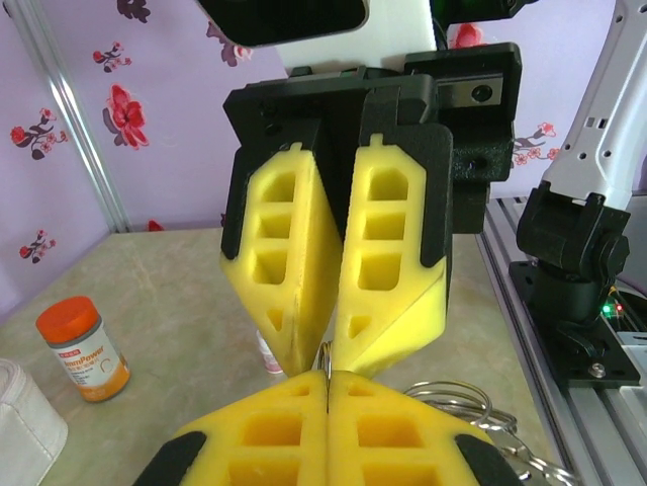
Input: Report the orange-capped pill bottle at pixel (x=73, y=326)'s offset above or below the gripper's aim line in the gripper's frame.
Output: Down: 18.5 centimeters.
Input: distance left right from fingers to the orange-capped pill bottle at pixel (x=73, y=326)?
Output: Left: 24.9 centimeters.
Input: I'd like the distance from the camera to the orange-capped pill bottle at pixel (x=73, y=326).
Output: 38.3 centimeters.
